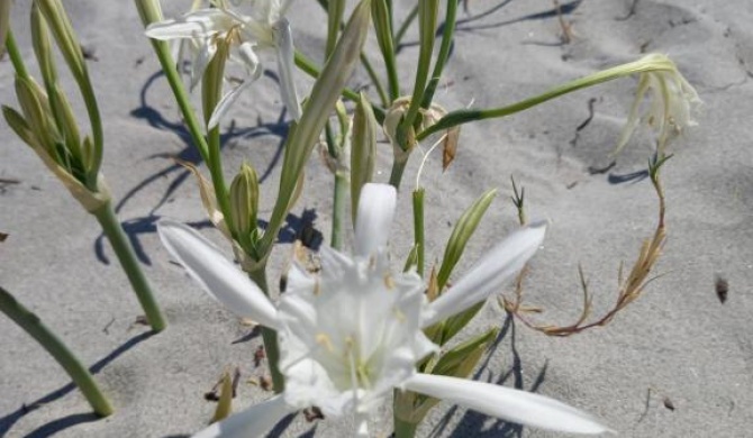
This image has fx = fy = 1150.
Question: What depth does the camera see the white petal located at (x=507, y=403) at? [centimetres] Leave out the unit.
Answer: 31.1

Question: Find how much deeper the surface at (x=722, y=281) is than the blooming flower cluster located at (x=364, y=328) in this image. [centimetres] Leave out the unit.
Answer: 16.1

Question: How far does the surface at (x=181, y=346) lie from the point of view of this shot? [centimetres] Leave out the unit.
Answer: 46.9

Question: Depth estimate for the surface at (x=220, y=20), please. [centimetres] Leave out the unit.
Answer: 37.0

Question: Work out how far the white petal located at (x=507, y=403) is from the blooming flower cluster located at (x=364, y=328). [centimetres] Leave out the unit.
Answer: 4.5

